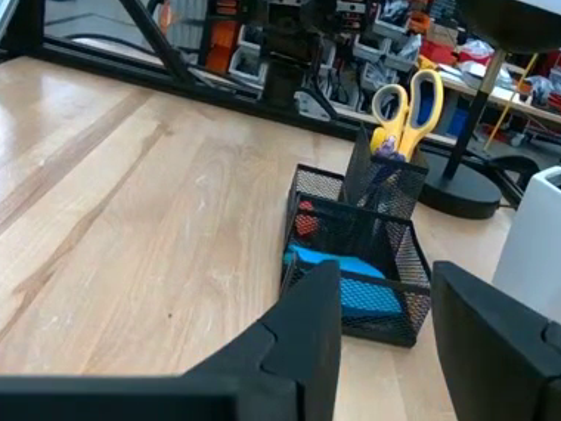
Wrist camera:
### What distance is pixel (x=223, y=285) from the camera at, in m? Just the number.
0.364

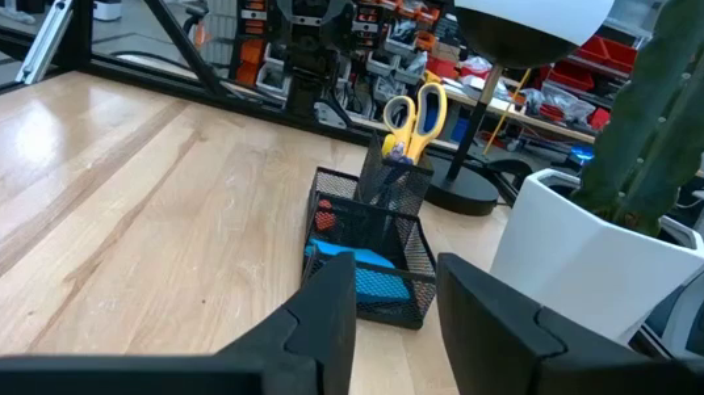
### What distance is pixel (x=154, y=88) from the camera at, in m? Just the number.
0.686

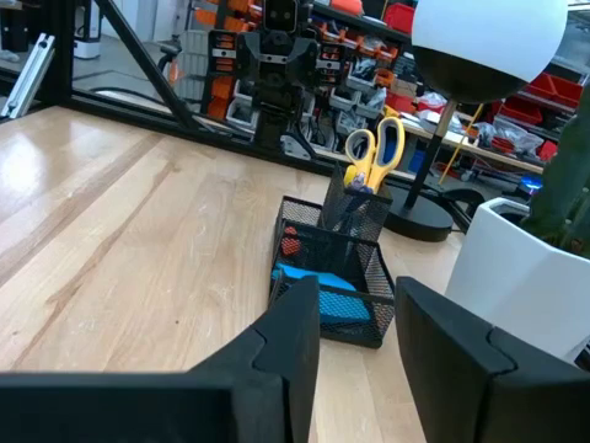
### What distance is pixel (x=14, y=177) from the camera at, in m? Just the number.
0.444

